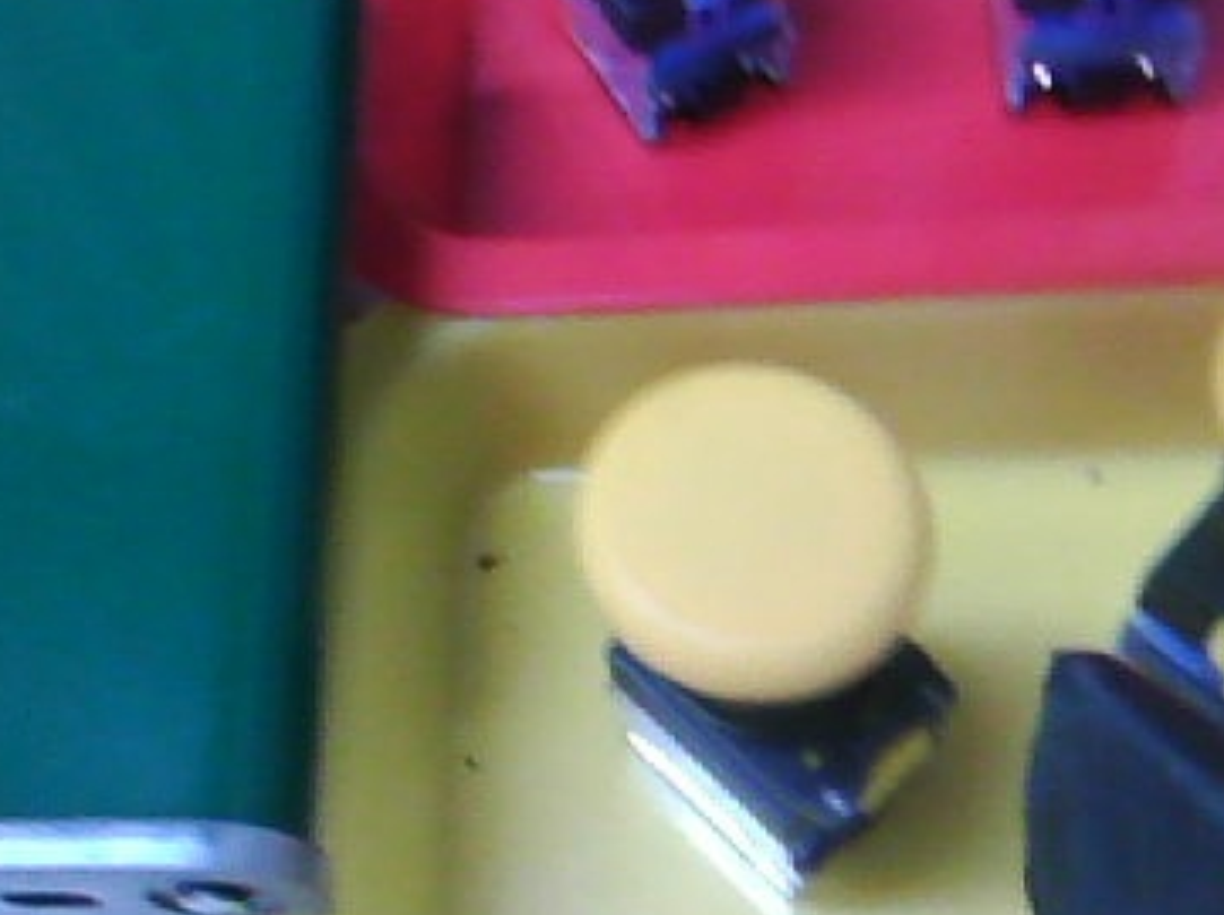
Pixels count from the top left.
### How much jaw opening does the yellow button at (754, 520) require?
37 mm.

